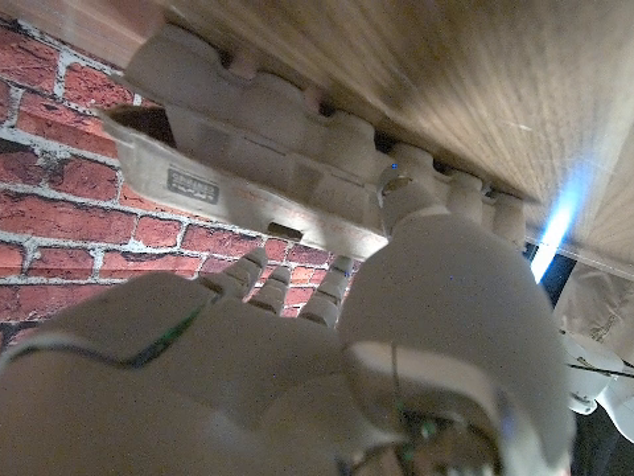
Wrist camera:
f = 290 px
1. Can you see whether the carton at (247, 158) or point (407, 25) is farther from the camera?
the carton at (247, 158)
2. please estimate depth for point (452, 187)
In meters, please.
approximately 0.191 meters
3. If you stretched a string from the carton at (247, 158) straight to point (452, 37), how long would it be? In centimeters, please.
approximately 9.8 centimeters
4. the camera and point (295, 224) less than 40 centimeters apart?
yes
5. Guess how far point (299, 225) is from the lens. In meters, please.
approximately 0.159 meters
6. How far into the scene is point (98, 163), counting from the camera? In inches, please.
approximately 21.6 inches
